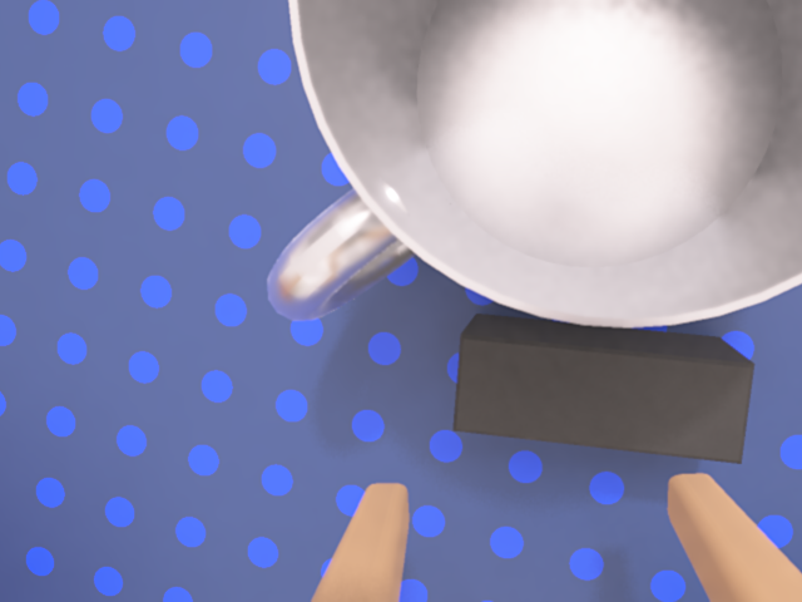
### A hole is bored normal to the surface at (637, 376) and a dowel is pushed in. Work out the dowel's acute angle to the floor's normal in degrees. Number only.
0

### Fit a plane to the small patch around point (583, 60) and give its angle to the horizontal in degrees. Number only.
0

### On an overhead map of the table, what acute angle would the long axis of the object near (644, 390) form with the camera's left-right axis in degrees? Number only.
4

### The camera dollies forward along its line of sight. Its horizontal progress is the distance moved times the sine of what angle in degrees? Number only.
14

